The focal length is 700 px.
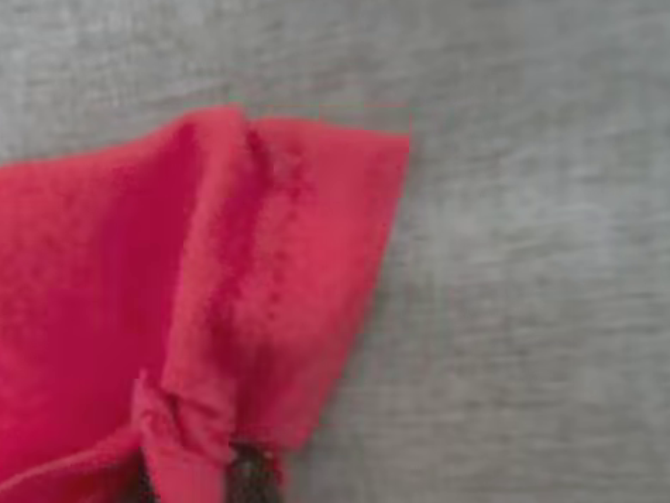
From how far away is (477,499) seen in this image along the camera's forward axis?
8.3cm

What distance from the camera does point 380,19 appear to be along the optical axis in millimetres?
86

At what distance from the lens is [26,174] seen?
0.279 feet

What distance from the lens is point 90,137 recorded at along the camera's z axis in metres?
0.09

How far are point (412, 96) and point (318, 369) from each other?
0.03m

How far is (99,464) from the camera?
8.6 centimetres

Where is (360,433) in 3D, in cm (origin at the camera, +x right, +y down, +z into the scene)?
(0.3, 2.2, 8.4)

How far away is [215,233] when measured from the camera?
0.279 ft

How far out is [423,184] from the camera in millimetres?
85

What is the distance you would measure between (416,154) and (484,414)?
30mm

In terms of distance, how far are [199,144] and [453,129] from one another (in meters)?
0.03

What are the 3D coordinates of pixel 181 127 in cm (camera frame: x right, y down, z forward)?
(-1.8, -1.5, 8.4)

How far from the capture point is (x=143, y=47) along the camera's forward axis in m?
0.09

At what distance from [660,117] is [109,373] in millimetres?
70

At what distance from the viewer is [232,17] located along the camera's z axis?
0.09 metres

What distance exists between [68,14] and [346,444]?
0.06 meters

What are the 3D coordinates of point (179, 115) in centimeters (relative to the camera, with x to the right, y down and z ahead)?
(-1.9, -1.7, 8.5)

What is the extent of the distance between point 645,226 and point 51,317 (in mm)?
71
